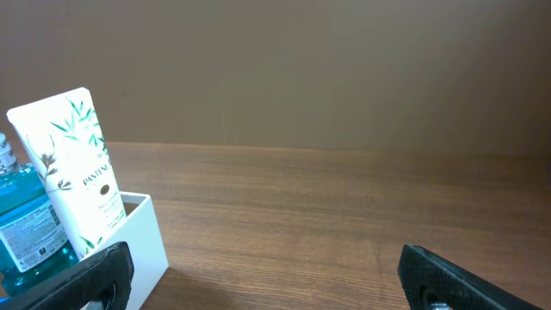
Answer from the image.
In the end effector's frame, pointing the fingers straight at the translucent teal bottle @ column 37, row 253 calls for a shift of 9.4 in left and 5.4 in down.
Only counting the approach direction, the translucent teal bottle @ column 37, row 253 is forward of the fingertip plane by 5.5 in.
